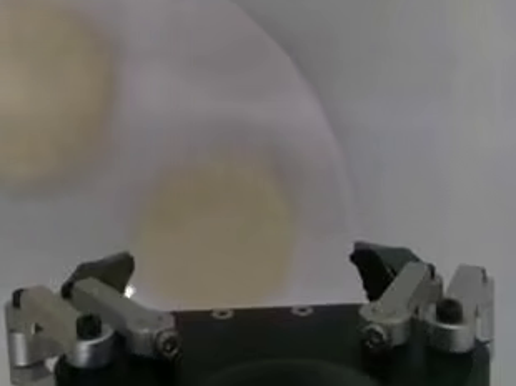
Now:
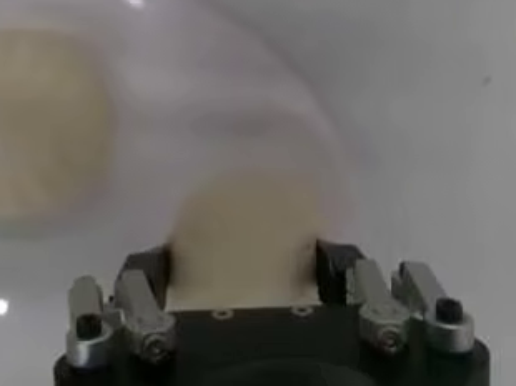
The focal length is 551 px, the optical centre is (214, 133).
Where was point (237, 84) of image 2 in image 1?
[230, 56]
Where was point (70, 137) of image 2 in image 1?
[74, 103]
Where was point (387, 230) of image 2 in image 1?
[366, 196]
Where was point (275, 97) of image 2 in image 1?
[265, 69]
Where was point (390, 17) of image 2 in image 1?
out of view
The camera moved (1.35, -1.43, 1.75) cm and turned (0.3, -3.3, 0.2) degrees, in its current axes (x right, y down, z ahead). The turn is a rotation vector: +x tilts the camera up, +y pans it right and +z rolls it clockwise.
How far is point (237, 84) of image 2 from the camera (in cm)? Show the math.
In image 1: (230, 56)
Lens distortion: small
Corrected for the turn = (230, 56) rotated by (-0.3, 3.3, -0.2) degrees = (262, 59)
Disparity in x = 262 - 237 = 25 px
Pixels from centre = 262 - 214 = 48 px
Depth = (focal length * move right - pixels from centre * move ahead) / disparity = (551 * 1.35 - 48 * 1.75) / 25 = (743.85 - 84) / 25 = 659.85 / 25 = 26.4 cm
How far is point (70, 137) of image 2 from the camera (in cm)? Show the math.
In image 1: (74, 103)
Lens distortion: small
Corrected for the turn = (74, 103) rotated by (-0.3, 3.3, -0.2) degrees = (107, 107)
Disparity in x = 107 - 70 = 37 px
Pixels from centre = 107 - 214 = -107 px
Depth = (focal length * move right - pixels from centre * move ahead) / disparity = (551 * 1.35 - (-107) * 1.75) / 37 = (743.85 - (-187.25)) / 37 = 931.1 / 37 = 25.2 cm
